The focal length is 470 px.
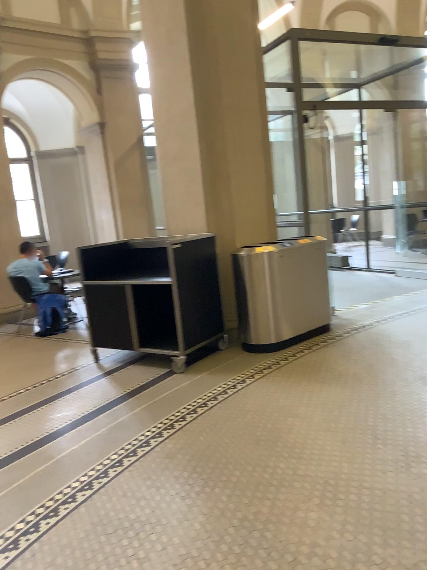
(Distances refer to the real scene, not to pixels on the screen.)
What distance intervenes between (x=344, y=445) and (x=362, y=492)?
443 mm

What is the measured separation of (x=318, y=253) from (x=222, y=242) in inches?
38.8

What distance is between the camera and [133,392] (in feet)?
12.8

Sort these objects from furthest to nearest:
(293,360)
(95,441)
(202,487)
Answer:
(293,360)
(95,441)
(202,487)

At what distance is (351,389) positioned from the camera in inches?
137

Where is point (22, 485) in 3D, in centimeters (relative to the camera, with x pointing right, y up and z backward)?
(-107, -112, -263)

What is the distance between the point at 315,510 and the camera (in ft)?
7.15

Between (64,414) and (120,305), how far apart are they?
5.21 feet

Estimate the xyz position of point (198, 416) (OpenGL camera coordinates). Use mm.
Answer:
(-114, -924, -3295)

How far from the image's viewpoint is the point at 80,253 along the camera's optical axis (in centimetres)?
482

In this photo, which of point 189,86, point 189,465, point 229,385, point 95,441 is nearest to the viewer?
point 189,465

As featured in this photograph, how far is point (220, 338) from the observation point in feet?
15.9

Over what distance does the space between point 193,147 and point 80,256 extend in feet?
5.24

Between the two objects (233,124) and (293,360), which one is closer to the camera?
(293,360)

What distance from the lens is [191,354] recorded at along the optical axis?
451 centimetres

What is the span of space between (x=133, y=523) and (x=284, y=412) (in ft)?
4.40

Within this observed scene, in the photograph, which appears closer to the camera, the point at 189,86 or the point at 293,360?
the point at 293,360

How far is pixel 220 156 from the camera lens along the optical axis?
15.9 ft

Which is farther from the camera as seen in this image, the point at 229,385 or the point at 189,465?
the point at 229,385

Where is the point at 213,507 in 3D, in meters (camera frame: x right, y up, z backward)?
(0.00, -1.07, -2.27)

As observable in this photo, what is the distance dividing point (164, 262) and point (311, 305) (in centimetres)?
155

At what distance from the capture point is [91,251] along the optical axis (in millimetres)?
4793

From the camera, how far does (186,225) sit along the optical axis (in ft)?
16.2
